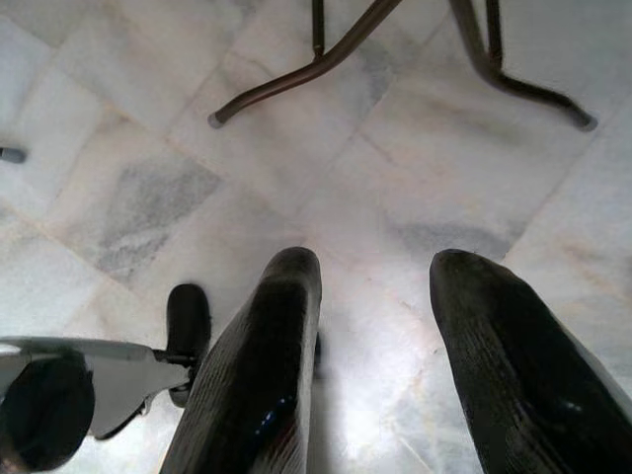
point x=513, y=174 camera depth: 660mm
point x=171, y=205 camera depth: 687mm
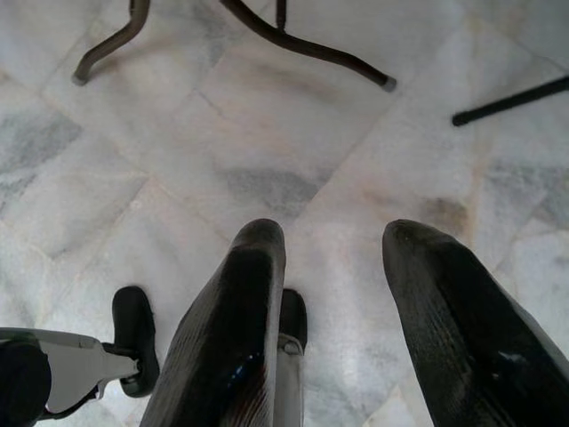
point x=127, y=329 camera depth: 614mm
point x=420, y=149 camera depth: 661mm
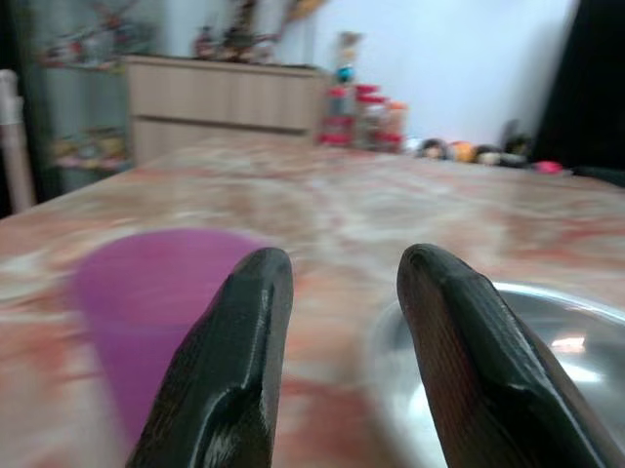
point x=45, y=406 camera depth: 182mm
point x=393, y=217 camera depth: 471mm
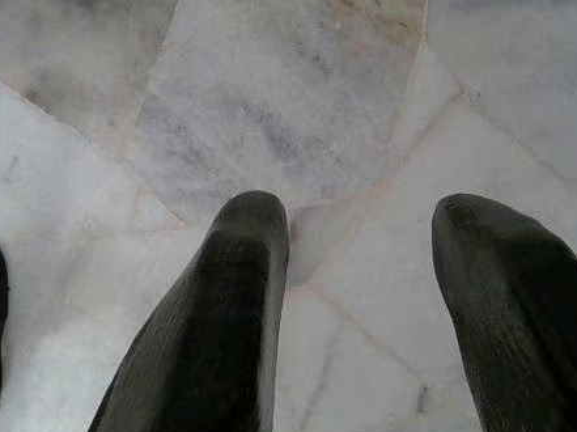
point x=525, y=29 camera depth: 694mm
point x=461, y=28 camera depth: 687mm
